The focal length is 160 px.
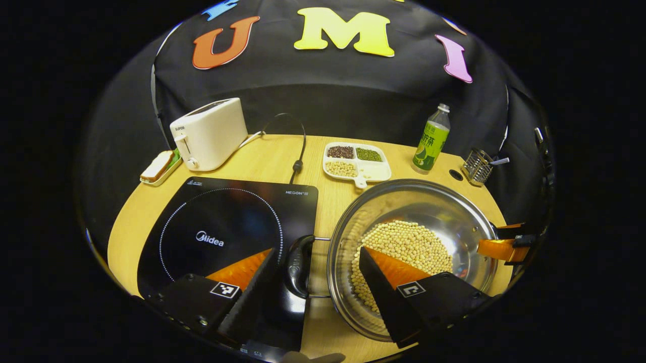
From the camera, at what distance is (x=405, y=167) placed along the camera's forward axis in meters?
0.342

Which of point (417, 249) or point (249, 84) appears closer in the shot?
point (417, 249)

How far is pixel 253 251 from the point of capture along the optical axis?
0.150 meters

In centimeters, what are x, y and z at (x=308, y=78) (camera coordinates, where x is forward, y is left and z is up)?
(40.5, 4.1, 38.1)

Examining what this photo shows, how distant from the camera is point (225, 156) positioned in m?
0.346

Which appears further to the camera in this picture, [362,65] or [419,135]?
[419,135]

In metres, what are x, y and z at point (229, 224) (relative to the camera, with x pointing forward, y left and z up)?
(0.173, 0.116, -0.057)

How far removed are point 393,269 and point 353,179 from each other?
219 millimetres

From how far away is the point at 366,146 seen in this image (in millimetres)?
391

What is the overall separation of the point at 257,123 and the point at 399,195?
52.9 cm

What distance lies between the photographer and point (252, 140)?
0.449 meters

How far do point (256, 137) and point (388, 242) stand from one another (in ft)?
1.574

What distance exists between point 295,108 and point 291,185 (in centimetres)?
38.1

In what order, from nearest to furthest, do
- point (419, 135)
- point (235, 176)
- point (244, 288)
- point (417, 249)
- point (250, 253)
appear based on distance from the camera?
point (244, 288) < point (250, 253) < point (417, 249) < point (235, 176) < point (419, 135)

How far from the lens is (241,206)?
199 mm

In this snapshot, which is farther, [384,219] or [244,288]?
[384,219]

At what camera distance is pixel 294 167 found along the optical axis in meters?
0.324

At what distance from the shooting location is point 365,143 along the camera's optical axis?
0.434 meters

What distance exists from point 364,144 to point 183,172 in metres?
0.493

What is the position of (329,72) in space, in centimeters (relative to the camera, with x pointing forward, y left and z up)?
(39.0, -2.4, 39.7)

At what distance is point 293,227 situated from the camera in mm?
182

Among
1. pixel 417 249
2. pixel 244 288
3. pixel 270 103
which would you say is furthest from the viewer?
pixel 270 103

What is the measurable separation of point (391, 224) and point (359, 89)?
1.533 feet
